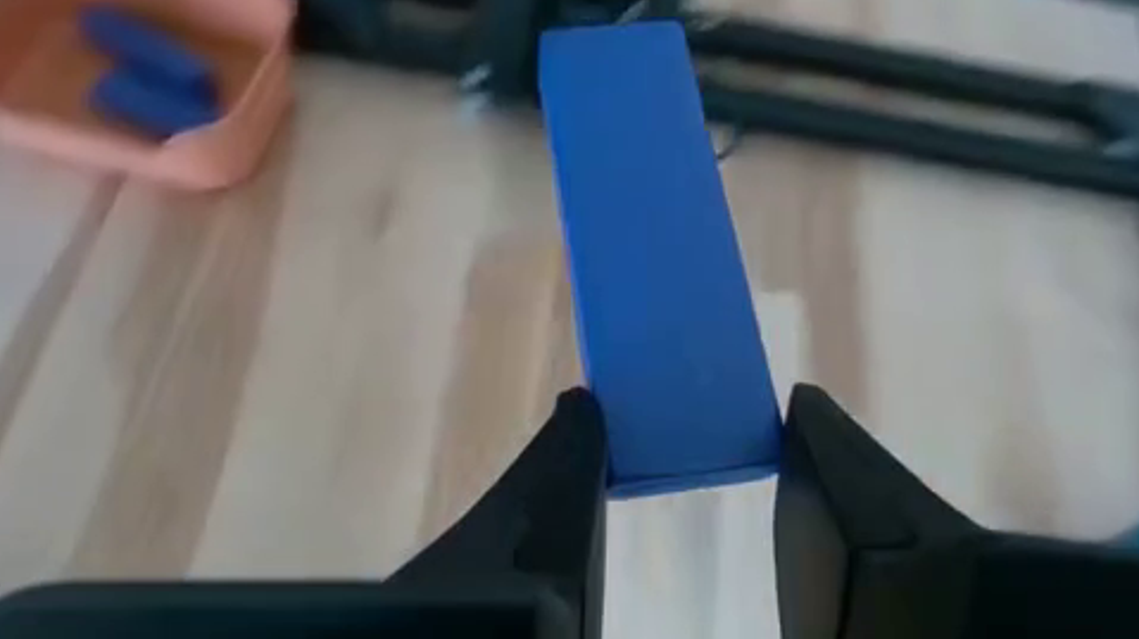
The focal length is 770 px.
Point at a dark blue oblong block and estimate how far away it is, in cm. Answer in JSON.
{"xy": [674, 355], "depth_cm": 11.0}
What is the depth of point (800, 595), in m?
0.071
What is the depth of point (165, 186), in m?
0.415
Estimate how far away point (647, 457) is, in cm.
10.2
